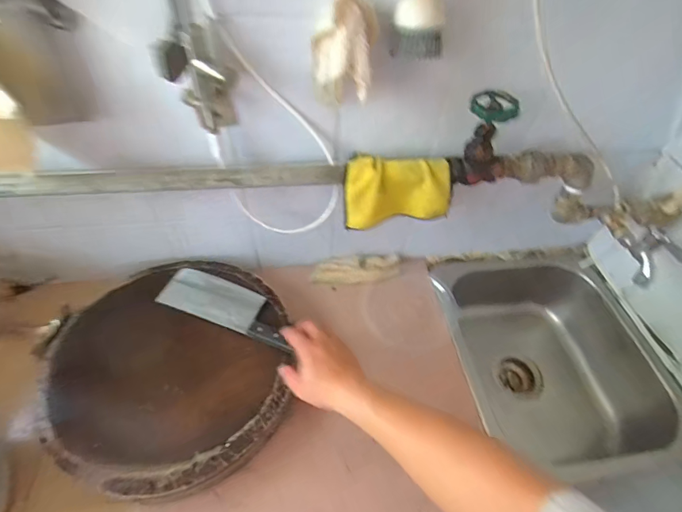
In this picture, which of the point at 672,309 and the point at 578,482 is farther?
the point at 578,482

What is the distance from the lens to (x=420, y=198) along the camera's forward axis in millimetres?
561

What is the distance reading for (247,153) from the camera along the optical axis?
0.56 m

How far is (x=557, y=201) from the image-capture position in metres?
0.59

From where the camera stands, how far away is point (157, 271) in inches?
26.93

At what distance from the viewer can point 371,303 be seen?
0.72 m

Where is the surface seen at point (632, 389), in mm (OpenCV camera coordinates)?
(534, 244, 685)

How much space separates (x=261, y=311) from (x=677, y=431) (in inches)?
28.11

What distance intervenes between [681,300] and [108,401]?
36.12 inches

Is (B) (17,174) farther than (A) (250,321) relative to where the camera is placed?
No

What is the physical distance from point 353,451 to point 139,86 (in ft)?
1.87

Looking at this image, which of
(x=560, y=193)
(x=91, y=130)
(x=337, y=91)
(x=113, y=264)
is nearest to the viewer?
(x=337, y=91)

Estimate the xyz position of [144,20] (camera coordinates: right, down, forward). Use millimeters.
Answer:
(-215, -258, 411)

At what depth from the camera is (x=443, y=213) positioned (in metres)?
0.57

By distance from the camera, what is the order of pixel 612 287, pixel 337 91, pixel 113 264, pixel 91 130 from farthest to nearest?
1. pixel 612 287
2. pixel 113 264
3. pixel 91 130
4. pixel 337 91

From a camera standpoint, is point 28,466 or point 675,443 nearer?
point 28,466

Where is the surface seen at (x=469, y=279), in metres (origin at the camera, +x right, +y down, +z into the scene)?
(0.330, 0.060, 0.960)

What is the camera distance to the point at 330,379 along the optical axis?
0.47m

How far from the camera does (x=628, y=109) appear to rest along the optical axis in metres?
0.57

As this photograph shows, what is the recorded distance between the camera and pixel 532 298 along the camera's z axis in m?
0.88

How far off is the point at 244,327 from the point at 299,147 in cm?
29.9

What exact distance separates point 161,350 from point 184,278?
133mm

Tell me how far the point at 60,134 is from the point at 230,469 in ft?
1.63
